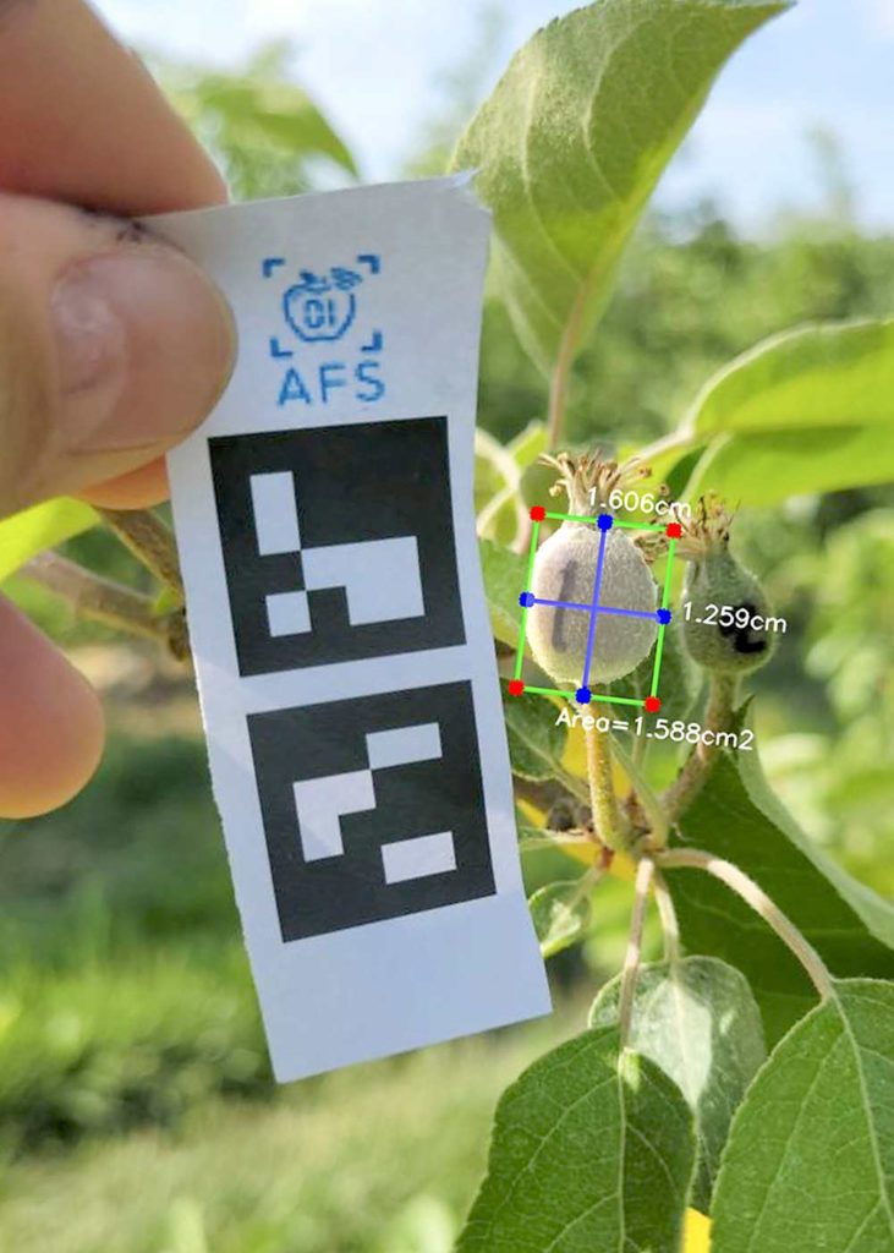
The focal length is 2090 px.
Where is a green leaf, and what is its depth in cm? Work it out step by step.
Position in the image: (695, 1045)
Edges: (673, 964), (707, 1210)
Span in pixels = sqrt((707 - 673)**2 + (1210 - 964)**2) = 248 px
True span ~ 2.4 cm
Depth = focal length * true span / span in pixels = 2090 * 2.4 / 248 = 20.2 cm
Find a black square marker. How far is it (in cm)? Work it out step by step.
Position in the image: (338, 542)
Edges: (311, 663), (366, 422)
Span in pixels = sqrt((366 - 311)**2 + (663 - 422)**2) = 247 px
True span ~ 2.2 cm
Depth = focal length * true span / span in pixels = 2090 * 2.2 / 247 = 18.6 cm
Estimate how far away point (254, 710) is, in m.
0.180
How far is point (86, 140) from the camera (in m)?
0.192
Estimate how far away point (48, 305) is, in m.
0.182
